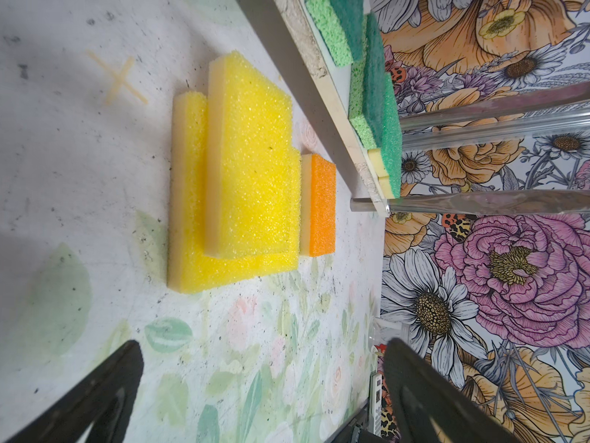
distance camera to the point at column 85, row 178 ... 0.109 m
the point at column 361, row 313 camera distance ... 0.575 m
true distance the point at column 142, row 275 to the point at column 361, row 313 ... 0.521 m
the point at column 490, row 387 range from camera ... 0.689 m
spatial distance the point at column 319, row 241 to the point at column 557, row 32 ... 0.667 m
